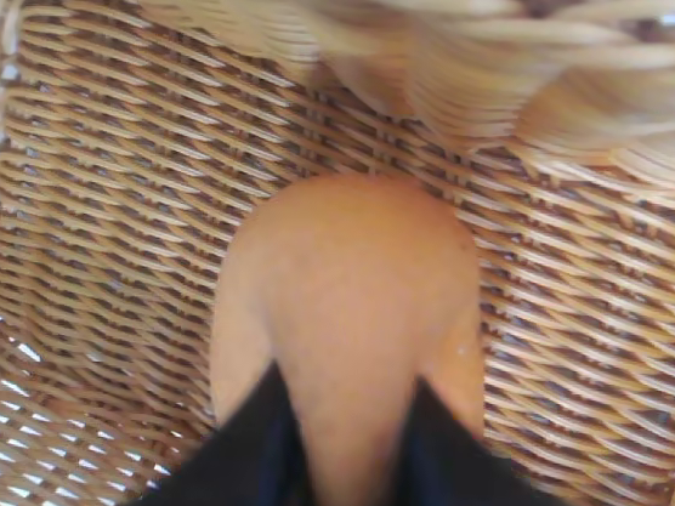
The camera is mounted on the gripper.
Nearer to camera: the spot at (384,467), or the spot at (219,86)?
The spot at (384,467).

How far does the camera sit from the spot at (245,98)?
Approx. 177 millimeters.

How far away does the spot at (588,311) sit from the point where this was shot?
Approx. 168 millimeters.

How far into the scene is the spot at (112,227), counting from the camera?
Approx. 196 millimeters.

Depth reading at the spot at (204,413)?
Approx. 205 millimeters.

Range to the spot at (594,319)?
Approx. 168 millimeters.

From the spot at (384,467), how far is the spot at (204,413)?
Approx. 128 millimeters.

